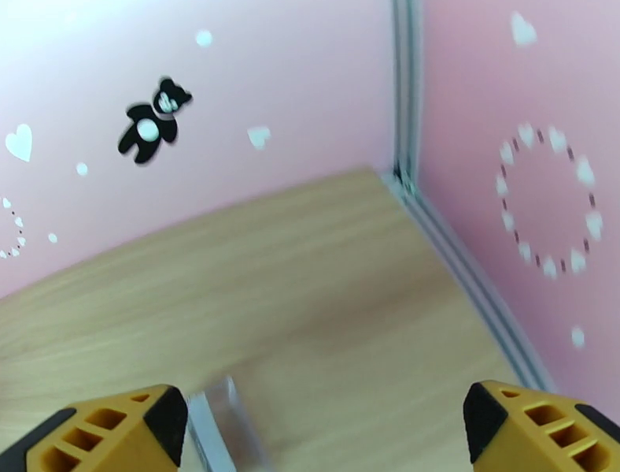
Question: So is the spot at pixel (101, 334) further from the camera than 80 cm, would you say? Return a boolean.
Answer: false

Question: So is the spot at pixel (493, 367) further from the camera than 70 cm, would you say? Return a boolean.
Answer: false

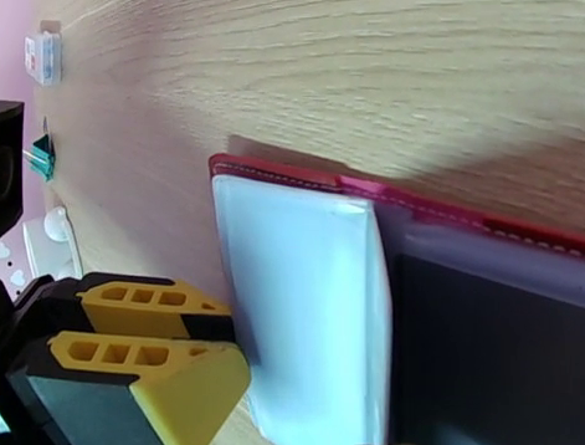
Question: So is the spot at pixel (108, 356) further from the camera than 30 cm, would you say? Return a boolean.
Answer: false

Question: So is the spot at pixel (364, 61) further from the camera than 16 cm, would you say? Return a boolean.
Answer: false

